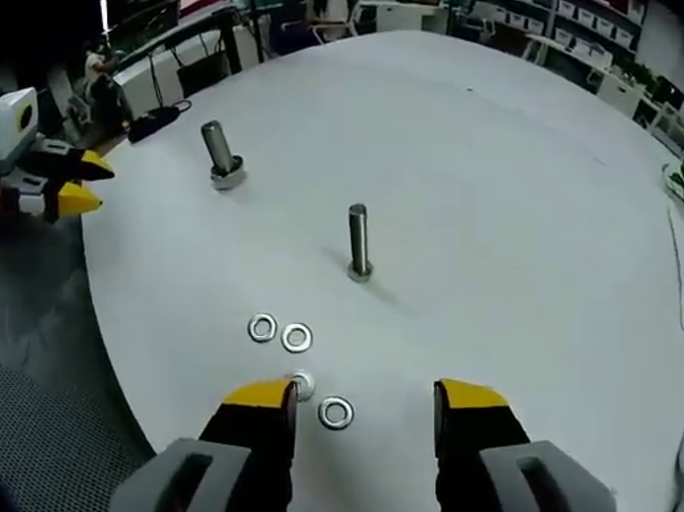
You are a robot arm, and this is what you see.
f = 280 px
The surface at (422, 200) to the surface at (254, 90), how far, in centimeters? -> Looks like 39.9 centimeters.
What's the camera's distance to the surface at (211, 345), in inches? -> 6.5 inches or so.
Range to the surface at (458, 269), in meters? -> Close to 0.183 meters.
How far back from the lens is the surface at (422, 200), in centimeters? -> 22.5 centimeters, roughly.
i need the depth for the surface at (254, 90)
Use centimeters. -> Somewhere near 42.8 centimeters.
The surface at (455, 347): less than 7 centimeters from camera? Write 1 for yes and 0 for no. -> 0
